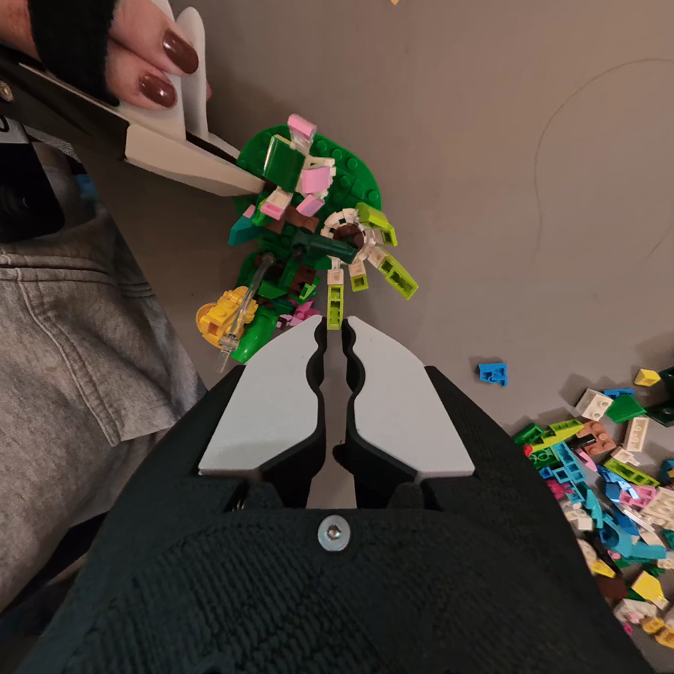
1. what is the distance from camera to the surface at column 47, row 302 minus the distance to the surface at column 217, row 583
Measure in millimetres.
About 132 mm
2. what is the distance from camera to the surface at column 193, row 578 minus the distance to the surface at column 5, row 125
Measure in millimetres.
About -107 mm
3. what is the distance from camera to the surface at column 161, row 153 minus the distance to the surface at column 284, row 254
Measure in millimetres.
About -37 mm
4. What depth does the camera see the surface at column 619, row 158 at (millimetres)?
About 145 mm
